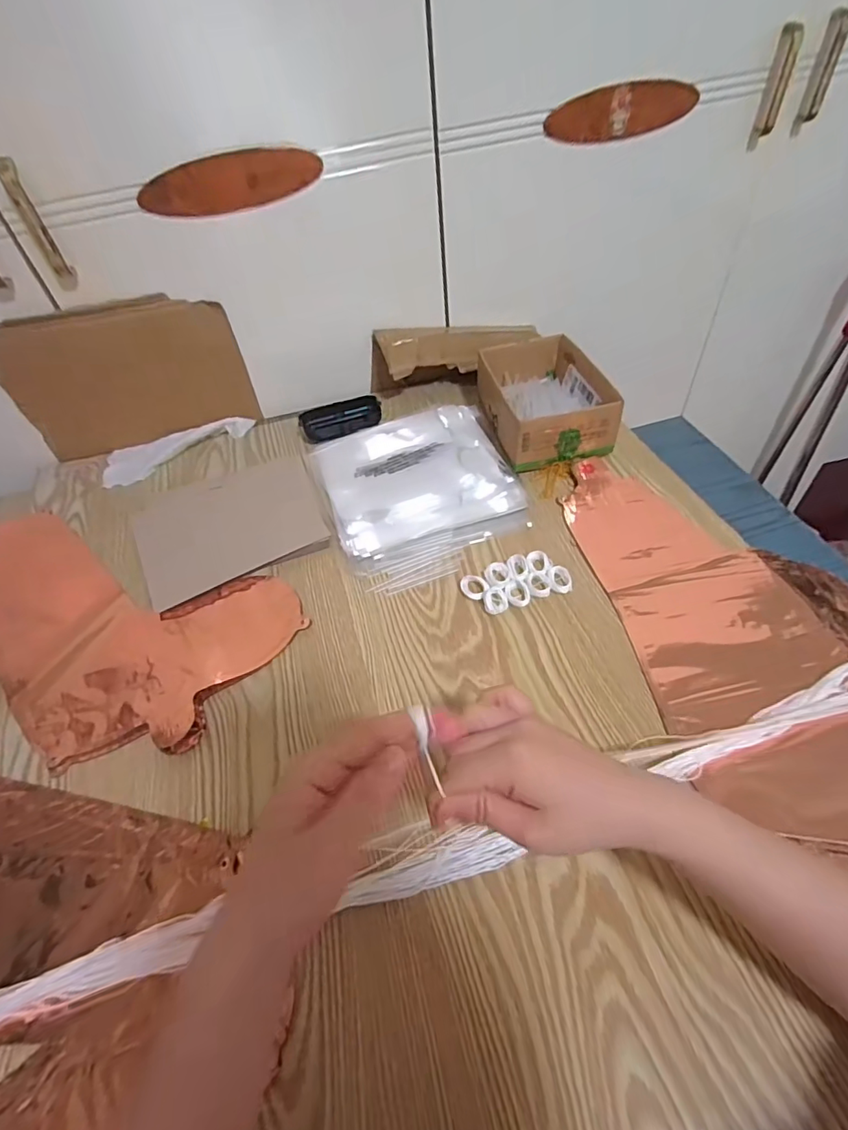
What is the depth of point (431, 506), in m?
0.60
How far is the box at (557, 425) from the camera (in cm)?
63.9
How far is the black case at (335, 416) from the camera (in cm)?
69.6
